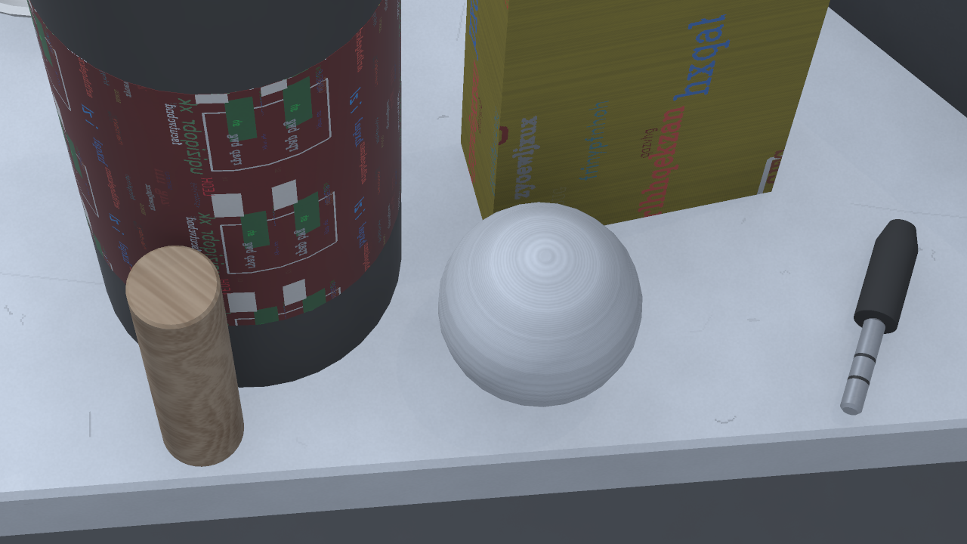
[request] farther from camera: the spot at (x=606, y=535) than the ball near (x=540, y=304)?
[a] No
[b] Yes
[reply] b
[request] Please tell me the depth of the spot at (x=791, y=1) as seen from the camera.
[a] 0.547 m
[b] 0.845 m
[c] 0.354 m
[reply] a
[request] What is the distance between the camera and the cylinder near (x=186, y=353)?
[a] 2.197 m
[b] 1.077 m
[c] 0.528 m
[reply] c
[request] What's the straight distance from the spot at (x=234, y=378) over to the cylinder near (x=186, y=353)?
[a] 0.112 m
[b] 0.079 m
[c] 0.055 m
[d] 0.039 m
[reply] d
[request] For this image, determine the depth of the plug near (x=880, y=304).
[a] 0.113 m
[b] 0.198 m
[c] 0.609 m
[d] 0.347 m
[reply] c
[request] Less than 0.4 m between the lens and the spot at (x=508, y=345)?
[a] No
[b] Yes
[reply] a
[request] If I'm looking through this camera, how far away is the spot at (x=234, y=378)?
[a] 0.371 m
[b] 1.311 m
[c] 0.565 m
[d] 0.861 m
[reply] c
